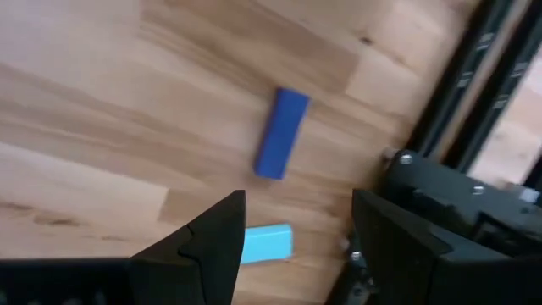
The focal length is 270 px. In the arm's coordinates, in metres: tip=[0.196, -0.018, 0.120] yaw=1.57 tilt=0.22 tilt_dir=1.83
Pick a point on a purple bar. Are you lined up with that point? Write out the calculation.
Purple bar: at (281, 133)
Going straight down, the gripper lands at: (255, 127)
Offset right in the picture ~ 0.021 m
Offset up in the picture ~ -0.003 m
Picture right, in the arm's axes = (cos(yaw), sin(yaw)) = (cos(1.57), sin(1.57)) = (0.001, 1.000)
Picture up, in the arm's axes = (-sin(yaw), cos(yaw)) = (-1.000, 0.001)
Move = offset right * picture right + offset up * picture up = 0.021 * (0.001, 1.000) + (-0.003) * (-1.000, 0.001) = (0.003, 0.021) m
Target = tip + move = (0.196, -0.018) + (0.003, 0.021) = (0.199, 0.003) m
Length of the move = sqrt(0.003**2 + 0.021**2) = 0.021 m
Lined up (within 0.02 m)? 0.021 >= 0.02, so no
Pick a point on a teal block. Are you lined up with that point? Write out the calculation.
Teal block: at (267, 242)
Going straight down, the gripper lands at: (255, 127)
Offset right in the picture ~ 0.007 m
Offset up in the picture ~ -0.110 m
Picture right, in the arm's axes = (cos(yaw), sin(yaw)) = (cos(1.57), sin(1.57)) = (0.001, 1.000)
Picture up, in the arm's axes = (-sin(yaw), cos(yaw)) = (-1.000, 0.001)
Move = offset right * picture right + offset up * picture up = 0.007 * (0.001, 1.000) + (-0.110) * (-1.000, 0.001) = (0.110, 0.007) m
Target = tip + move = (0.196, -0.018) + (0.110, 0.007) = (0.306, -0.011) m
Length of the move = sqrt(0.110**2 + 0.007**2) = 0.110 m
Lined up (within 0.02 m)? 0.110 >= 0.02, so no
